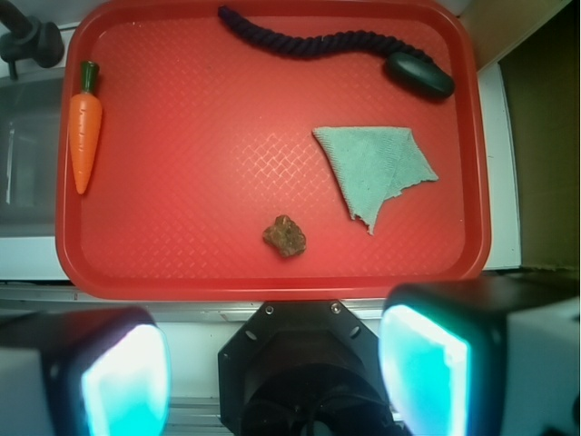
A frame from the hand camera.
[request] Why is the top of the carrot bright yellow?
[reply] It's actually dark green.
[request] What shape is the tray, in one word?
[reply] Rectangular
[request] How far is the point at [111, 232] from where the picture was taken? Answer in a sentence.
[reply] The estimated depth of the point at [111, 232] from the camera is 28.0cm.
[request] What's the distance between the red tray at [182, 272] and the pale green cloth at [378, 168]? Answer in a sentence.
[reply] Measured in 3D, the distance from the red tray at [182, 272] to the pale green cloth at [378, 168] is 20.9cm.
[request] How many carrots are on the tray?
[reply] Just one.
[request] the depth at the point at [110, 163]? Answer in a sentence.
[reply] The camera sees the point at [110, 163] at a depth of 28.3cm.
